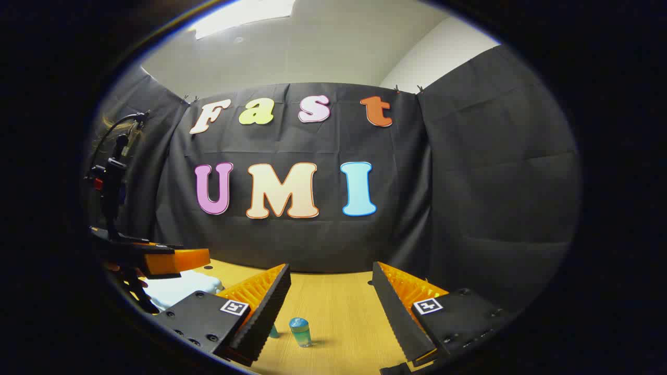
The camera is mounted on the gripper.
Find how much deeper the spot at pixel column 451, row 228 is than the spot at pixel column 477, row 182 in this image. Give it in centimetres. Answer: It's 11.9 cm deeper.
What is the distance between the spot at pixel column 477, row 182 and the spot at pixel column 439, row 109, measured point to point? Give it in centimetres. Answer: Best guess: 69.6 cm.
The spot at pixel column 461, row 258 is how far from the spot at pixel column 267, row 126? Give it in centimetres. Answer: Roughly 146.4 cm.
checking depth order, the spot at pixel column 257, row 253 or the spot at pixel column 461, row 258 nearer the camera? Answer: The nearer one is the spot at pixel column 461, row 258.
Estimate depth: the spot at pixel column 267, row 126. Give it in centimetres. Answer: Roughly 102.0 cm from the viewpoint.
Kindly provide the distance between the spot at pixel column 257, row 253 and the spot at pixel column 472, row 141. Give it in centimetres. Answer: Best guess: 136.2 cm.
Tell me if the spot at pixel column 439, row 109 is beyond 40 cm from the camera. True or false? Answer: True
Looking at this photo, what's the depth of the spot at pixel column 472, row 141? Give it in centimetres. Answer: Close to 61.8 cm.
